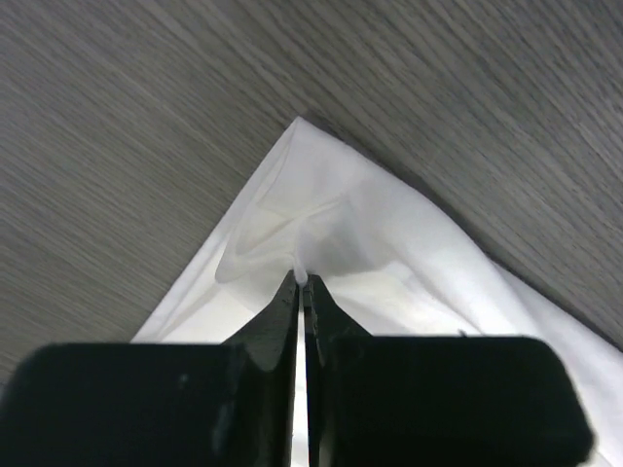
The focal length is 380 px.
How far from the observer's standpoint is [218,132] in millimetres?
139

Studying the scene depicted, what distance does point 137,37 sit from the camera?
12.5 cm

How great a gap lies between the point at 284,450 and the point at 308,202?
9.2cm

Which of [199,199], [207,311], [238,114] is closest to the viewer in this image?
[238,114]

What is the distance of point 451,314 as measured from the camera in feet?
0.538

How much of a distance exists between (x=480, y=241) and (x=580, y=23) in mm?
77

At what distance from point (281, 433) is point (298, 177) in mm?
96

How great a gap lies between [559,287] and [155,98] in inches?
6.89

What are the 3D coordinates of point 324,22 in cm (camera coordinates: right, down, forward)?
(0.4, -6.6, 11.7)

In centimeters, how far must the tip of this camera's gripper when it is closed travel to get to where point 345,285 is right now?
2.3

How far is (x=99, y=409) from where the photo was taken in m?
0.031

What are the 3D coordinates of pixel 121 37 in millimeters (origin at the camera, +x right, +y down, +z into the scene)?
(-64, -66, 126)

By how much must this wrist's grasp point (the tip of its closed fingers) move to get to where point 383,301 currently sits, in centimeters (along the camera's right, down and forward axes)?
(3.4, 1.0, 1.8)

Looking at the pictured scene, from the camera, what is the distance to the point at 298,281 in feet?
0.515

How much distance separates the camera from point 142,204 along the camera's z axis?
16.0 cm

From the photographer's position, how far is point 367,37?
0.118m

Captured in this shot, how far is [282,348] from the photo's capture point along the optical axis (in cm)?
7.9

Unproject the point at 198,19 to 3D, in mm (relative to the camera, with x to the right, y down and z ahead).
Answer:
(-36, -69, 121)

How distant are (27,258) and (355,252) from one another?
15.8 centimetres

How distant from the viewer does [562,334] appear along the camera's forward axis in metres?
0.165

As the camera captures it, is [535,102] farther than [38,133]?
No

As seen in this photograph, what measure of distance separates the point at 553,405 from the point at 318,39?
118mm

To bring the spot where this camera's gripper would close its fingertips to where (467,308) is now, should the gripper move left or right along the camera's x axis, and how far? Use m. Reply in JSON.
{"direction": "right", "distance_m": 0.069}

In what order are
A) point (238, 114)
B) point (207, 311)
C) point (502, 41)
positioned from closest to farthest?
point (502, 41) < point (238, 114) < point (207, 311)

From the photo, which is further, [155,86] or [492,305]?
[492,305]

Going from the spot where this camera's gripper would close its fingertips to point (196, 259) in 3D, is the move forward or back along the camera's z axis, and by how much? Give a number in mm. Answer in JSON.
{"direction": "forward", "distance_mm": 22}

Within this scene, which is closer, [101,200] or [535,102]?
[535,102]
